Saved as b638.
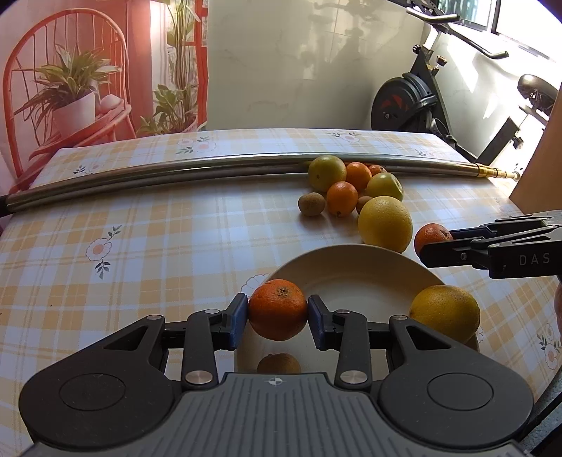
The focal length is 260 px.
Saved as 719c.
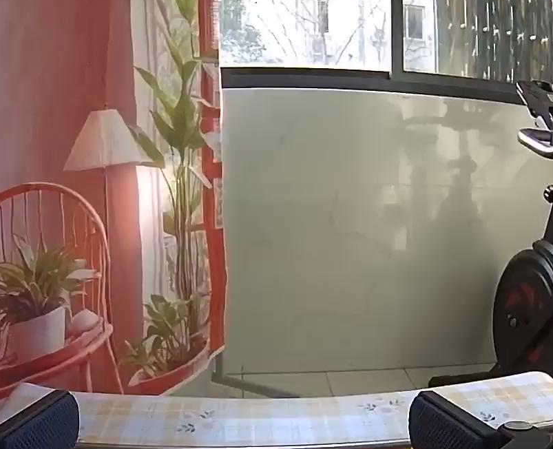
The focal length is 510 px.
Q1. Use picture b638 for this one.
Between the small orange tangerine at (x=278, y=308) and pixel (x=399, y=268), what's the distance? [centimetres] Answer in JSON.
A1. {"value_cm": 14.3}

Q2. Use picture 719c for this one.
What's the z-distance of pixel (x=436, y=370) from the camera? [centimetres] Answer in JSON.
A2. {"value_cm": 182.3}

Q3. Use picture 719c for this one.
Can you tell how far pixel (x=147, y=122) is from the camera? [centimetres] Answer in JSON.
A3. {"value_cm": 116.4}

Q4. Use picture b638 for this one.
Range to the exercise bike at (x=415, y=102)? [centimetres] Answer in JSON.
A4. {"value_cm": 101.2}

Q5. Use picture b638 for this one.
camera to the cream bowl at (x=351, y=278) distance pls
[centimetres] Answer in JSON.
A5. {"value_cm": 22.6}

